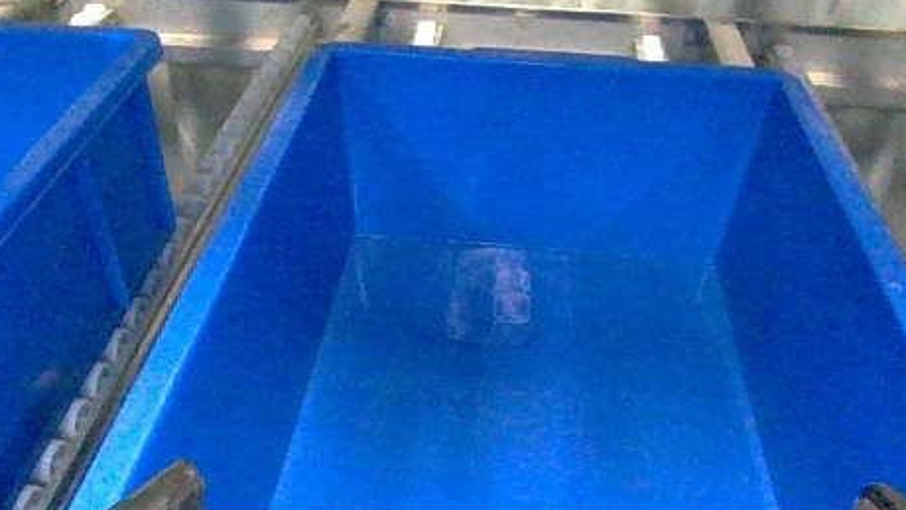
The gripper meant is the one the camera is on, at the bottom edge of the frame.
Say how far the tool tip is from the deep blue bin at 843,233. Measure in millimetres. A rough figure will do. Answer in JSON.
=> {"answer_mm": 416}
